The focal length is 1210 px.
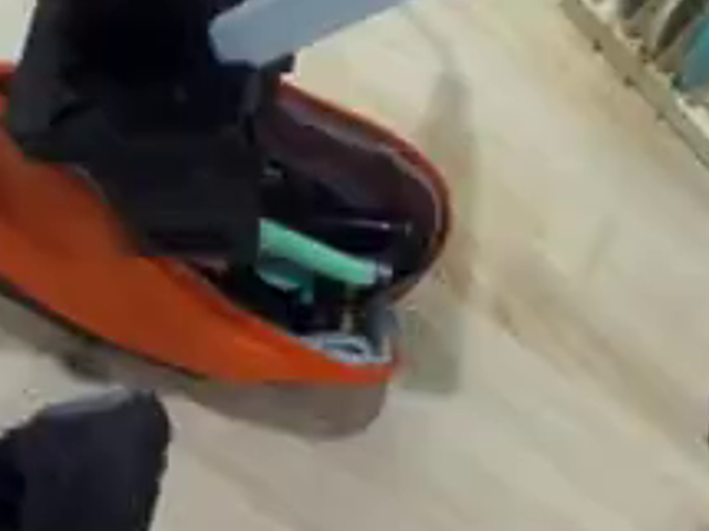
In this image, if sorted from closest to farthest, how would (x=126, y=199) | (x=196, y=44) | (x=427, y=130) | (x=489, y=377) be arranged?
1. (x=196, y=44)
2. (x=126, y=199)
3. (x=489, y=377)
4. (x=427, y=130)

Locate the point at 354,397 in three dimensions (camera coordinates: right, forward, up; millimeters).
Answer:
(0, 535, -59)

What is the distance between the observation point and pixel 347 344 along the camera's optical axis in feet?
1.60

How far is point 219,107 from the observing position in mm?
336

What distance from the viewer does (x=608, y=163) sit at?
62.0 cm

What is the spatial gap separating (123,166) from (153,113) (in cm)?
2.1

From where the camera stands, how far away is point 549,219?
1.962ft

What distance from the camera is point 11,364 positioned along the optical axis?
0.50 metres

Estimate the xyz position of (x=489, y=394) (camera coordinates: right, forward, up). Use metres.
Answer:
(0.063, 0.554, -0.060)

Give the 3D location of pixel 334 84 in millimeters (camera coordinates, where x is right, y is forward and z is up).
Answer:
(-9, 592, 87)

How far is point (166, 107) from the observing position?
1.106 ft

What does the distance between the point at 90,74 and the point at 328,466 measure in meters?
0.23

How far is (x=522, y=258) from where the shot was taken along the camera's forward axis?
0.59m

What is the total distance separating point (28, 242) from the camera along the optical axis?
0.47 meters

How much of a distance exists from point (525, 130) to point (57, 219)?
9.98 inches

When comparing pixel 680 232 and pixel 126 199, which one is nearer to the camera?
pixel 126 199

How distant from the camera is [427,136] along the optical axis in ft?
1.96

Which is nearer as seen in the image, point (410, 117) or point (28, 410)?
point (28, 410)

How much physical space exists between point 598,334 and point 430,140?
126 millimetres

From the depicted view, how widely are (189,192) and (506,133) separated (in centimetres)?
28.2

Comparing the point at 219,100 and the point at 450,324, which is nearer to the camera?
the point at 219,100

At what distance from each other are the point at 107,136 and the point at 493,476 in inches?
10.75

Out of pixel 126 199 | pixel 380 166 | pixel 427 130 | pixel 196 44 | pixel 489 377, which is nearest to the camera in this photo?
pixel 196 44
